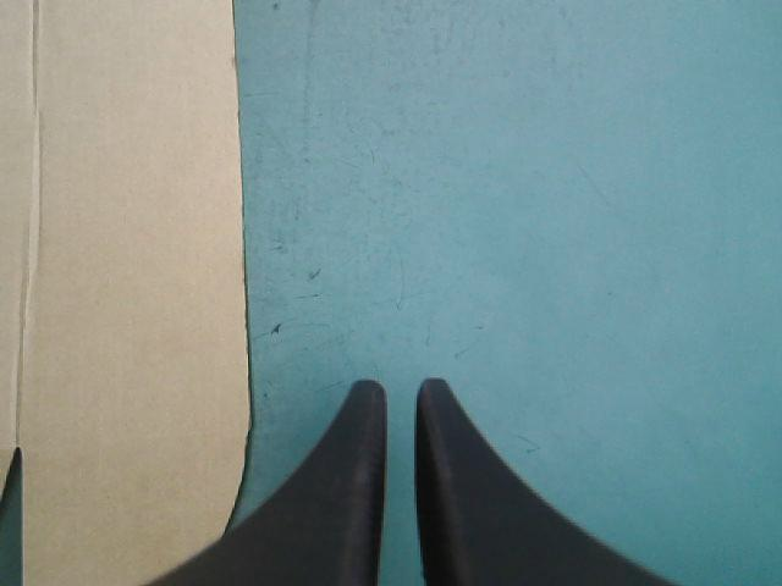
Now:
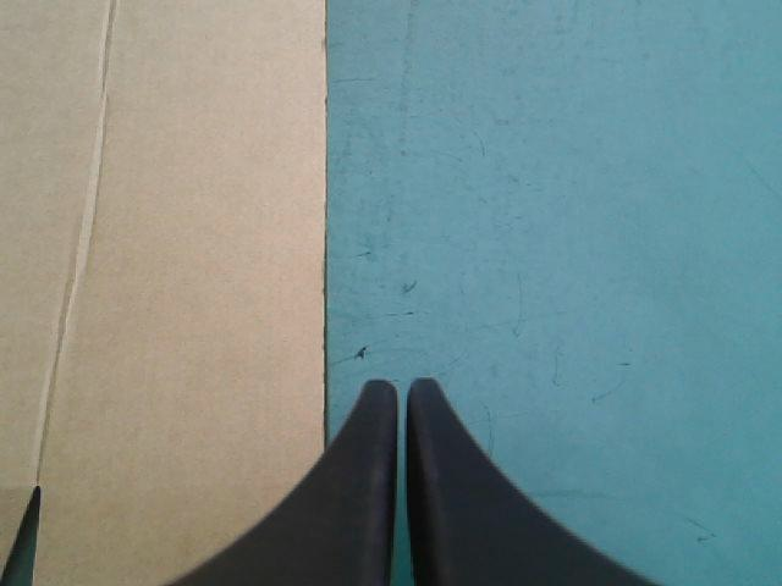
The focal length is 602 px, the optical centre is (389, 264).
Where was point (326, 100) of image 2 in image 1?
[239, 113]
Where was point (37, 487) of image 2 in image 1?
[17, 448]
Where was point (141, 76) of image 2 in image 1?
[70, 92]
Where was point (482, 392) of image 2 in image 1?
[372, 355]
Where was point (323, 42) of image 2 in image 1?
[233, 59]
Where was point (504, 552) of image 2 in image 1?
on the gripper
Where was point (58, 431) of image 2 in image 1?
[29, 404]
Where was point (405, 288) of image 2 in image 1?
[311, 275]
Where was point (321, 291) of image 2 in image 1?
[242, 280]
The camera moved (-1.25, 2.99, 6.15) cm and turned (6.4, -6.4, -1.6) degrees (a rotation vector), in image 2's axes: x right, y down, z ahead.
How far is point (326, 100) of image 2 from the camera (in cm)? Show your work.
In image 1: (239, 113)
Lens distortion: small
Without the rotation = (239, 113) rotated by (-6.4, 6.4, 1.6) degrees = (314, 182)
Disparity in y = 182 - 100 = 82 px
Pixels from centre = 182 - 264 = -82 px
Depth = (focal length · move down - pixels from centre · move ahead) / disparity = (602 · 2.99 - (-82) · 6.15) / 82 = (1799.98 - (-504.3)) / 82 = 2304.28 / 82 = 28.1 cm
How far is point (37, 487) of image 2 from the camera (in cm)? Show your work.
In image 1: (17, 448)
Lens distortion: small
Without the rotation = (17, 448) rotated by (-6.4, 6.4, 1.6) degrees = (86, 501)
Disparity in x = 86 - 37 = 49 px
Pixels from centre = 86 - 389 = -303 px
Depth = (focal length · move right - pixels from centre · move ahead) / disparity = (602 · (-1.25) - (-303) · 6.15) / 49 = (-752.5 - (-1863.45)) / 49 = 1110.95 / 49 = 22.7 cm
